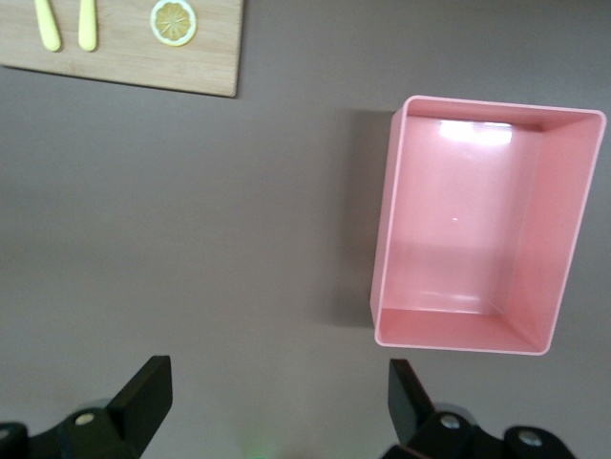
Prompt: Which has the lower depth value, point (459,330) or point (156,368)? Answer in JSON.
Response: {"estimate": "point (156,368)"}

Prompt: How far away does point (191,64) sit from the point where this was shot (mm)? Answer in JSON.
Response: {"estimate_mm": 499}

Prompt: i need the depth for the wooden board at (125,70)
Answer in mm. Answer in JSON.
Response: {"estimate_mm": 502}

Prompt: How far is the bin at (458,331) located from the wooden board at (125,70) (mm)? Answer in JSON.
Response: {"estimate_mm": 596}

